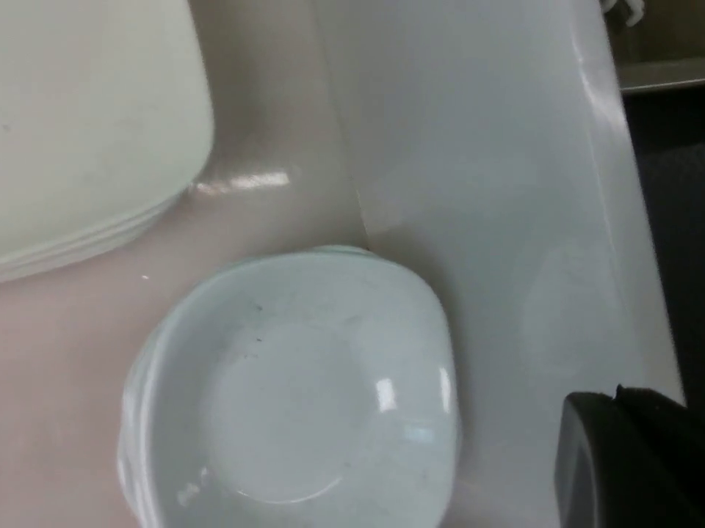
camera range to pixel (703, 355):
45.1 cm
viewer distance to pixel (496, 221):
25.7 cm
pixel (442, 483) vs pixel (609, 137) farther:
pixel (442, 483)
depth to pixel (382, 254):
33.3 cm
distance camera to pixel (60, 432):
26.8 cm
